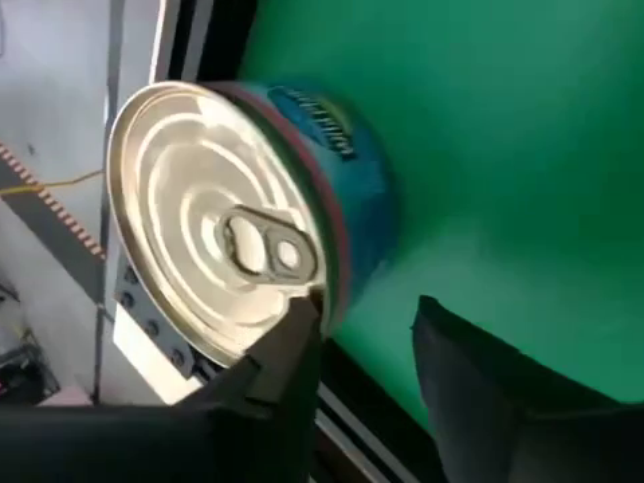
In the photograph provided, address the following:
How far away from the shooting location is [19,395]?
3.732 metres

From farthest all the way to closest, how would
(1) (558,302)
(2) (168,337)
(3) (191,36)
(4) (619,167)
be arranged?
1. (2) (168,337)
2. (3) (191,36)
3. (1) (558,302)
4. (4) (619,167)

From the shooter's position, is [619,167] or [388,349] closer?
[619,167]

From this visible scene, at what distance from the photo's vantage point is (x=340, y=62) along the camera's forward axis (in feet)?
0.417

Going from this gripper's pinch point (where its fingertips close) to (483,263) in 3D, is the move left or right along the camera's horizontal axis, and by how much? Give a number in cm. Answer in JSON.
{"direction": "right", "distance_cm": 3.5}

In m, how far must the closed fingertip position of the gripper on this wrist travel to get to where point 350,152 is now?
0.044

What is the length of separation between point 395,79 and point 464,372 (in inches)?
3.18

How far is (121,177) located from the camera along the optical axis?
0.129 metres

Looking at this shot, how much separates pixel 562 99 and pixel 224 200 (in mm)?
84

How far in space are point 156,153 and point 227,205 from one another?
2.6 cm

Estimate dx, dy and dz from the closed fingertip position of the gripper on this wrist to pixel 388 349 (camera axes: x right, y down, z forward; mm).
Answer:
(13, 19, 48)

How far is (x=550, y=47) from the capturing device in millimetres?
96

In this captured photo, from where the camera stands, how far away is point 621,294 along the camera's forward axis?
0.105 m

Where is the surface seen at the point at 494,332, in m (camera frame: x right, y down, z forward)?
(0.052, 0.027, 0.131)

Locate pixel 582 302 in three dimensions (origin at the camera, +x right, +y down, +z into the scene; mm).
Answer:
(68, 16, 111)

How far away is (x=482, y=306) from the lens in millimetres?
129

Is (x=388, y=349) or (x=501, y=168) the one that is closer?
(x=501, y=168)

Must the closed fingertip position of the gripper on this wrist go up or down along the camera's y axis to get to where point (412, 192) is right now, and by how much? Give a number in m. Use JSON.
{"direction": "up", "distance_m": 0.035}

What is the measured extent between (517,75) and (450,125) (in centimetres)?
2.0

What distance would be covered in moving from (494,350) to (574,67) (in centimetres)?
6.6

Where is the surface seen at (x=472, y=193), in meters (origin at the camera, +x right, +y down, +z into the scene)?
(0.041, -0.013, 0.117)

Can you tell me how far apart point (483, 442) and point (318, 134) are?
0.074m

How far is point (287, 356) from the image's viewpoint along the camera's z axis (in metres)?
0.073

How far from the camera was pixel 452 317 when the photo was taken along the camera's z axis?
3.61 inches

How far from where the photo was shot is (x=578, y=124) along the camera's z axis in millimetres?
97

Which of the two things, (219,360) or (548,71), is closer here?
(548,71)

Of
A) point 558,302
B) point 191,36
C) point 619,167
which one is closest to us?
point 619,167
